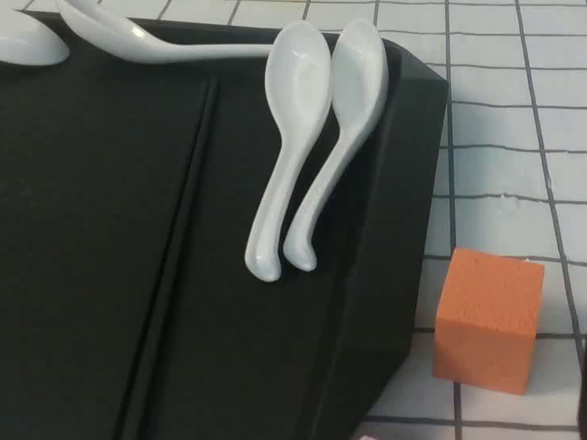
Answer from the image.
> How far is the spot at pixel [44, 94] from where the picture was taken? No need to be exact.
It's about 42 centimeters away.
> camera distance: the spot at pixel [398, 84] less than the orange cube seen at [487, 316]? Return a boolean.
false
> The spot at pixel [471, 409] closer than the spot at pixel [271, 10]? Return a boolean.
true
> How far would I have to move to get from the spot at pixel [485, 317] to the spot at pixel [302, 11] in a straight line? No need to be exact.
They're about 30 centimeters apart.
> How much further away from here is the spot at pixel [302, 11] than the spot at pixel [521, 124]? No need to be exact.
Just about 10 centimeters.
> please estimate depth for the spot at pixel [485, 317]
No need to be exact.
I'd say 24 centimeters.
